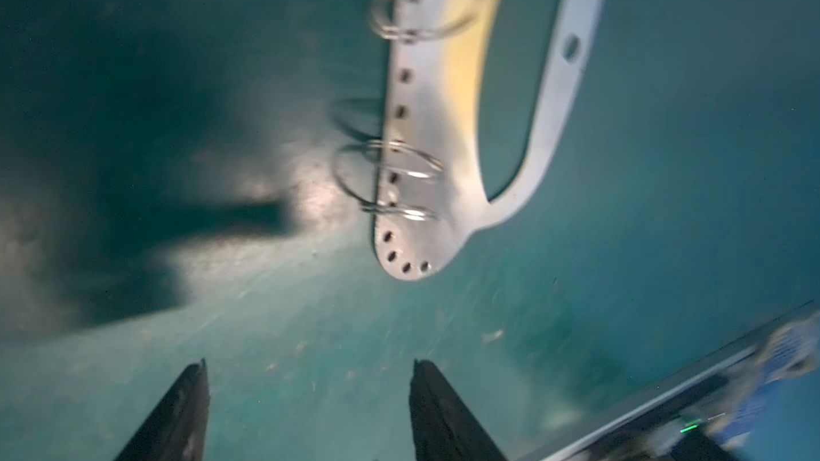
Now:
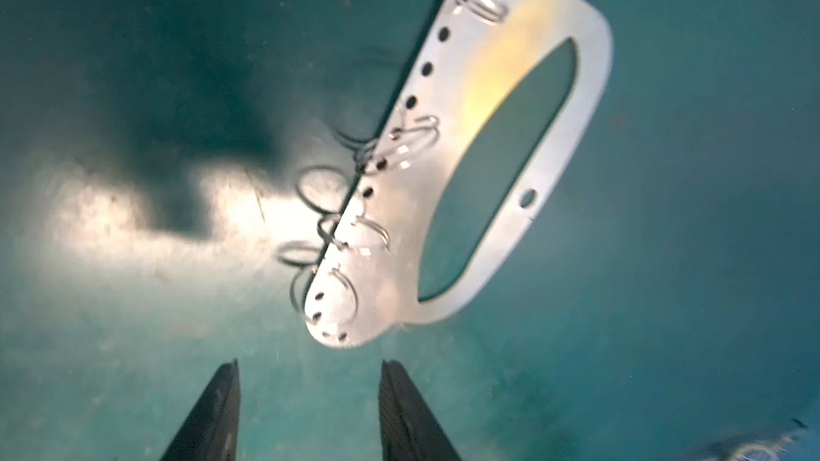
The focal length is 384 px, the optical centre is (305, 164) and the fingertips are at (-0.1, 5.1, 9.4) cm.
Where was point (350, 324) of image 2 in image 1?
[427, 250]
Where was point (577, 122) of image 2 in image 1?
out of view
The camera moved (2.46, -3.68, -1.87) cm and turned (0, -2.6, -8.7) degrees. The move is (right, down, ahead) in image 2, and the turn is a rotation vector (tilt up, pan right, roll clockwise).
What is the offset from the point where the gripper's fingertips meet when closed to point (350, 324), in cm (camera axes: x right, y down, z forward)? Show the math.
Match in image 1: (427, 250)
Lens distortion: small, but non-square pixels can throw off triangulation
Estimated depth ~ 15.1 cm
Right of the camera ~ 1.7 cm
Down from the camera ~ 5.8 cm
From the fingertips = (right, down, depth) - fingertips = (1.7, 5.8, 15.1) - (-0.1, 5.1, 9.4) = (1.8, 0.7, 5.7) cm
Would the fingertips close on that exact spot? no
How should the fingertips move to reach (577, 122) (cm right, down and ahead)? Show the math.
Match in image 1: out of view, so can't triangulate
Estimated depth ~ 14.3 cm
Right of the camera = (x - centre x) * depth / focal length = (577 - 305) * 14.3 / 384 = 10.1 cm
Down from the camera = (y - centre y) * depth / focal length = (122 - 164) * 14.3 / 384 = -1.6 cm
From the fingertips = (right, down, depth) - fingertips = (10.1, -1.6, 14.3) - (-0.1, 5.1, 9.4) = (10.2, -6.7, 4.9) cm
Would the fingertips close on that exact spot? no
